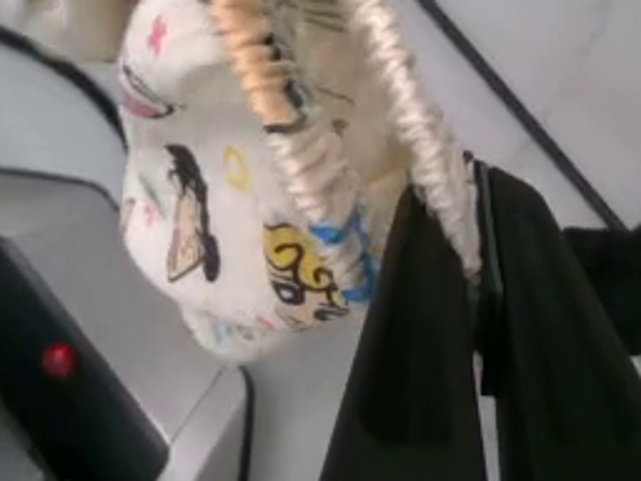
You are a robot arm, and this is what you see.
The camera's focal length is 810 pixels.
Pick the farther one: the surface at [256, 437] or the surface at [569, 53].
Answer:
The farther one is the surface at [569, 53].
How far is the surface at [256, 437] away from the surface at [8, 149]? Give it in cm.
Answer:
approx 46.7 cm
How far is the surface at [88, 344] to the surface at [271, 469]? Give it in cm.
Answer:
It comes to 33.5 cm.
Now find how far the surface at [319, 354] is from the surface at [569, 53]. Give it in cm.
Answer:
Approximately 63.3 cm.
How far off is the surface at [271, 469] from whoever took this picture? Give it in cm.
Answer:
98.4 cm.
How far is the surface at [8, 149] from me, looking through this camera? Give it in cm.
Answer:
103.4 cm or so.
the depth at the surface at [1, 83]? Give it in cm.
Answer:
Looks like 105.6 cm.
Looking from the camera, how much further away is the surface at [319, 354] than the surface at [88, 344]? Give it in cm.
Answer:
29.2 cm, approximately.
